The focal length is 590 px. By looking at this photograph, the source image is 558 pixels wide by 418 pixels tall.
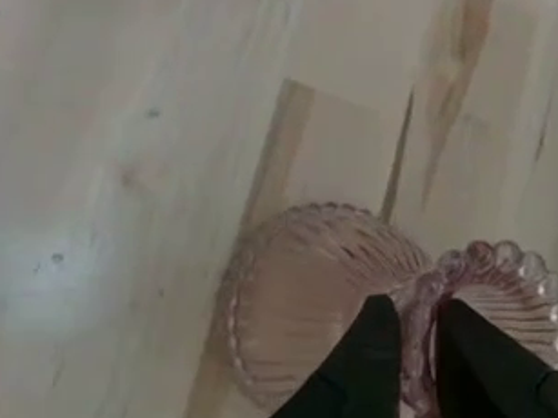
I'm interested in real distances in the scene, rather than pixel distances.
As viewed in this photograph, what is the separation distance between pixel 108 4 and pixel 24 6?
22 millimetres

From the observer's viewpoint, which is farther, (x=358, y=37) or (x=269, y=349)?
(x=358, y=37)

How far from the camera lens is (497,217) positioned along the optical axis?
20.2 cm

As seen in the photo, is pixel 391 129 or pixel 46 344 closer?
pixel 46 344

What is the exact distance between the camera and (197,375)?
6.91 inches

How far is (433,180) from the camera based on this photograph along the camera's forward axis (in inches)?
7.83

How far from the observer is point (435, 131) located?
7.92 inches

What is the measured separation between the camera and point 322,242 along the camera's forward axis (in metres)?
0.186

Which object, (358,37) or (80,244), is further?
(358,37)

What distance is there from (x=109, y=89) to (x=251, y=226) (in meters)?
0.057

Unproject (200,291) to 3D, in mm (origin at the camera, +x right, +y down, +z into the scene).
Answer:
(-22, 25, 179)

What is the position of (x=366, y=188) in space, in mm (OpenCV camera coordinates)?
(29, -7, 193)

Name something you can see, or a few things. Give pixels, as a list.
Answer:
- pink glass candle holder (291, 295)

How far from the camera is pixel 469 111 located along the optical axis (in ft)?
0.673

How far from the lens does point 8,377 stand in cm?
16.6

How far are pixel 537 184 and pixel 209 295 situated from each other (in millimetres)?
124

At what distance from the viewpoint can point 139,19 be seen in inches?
7.29

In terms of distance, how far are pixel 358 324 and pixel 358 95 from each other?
0.121 meters
